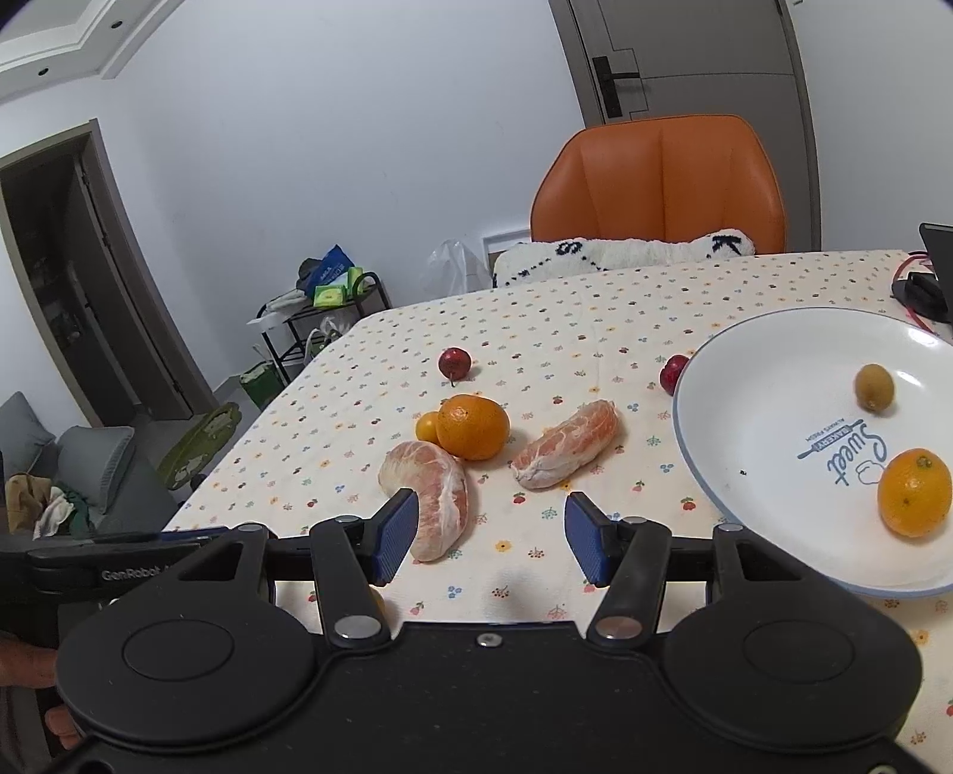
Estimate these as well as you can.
Determine the physical width of the peeled pomelo segment at (570, 445). Give it in metres. Number only. Answer: 0.025
how long is the peeled pomelo segment at (570, 445)
Give it in metres. Number only. Answer: 0.067
Estimate the distance between the camera and the small brownish-green fruit at (871, 383). Give it in metres. Number only. Answer: 0.177
Estimate the camera's range to the peeled pomelo segment at (570, 445). Give it in metres. Number only. Answer: 0.230
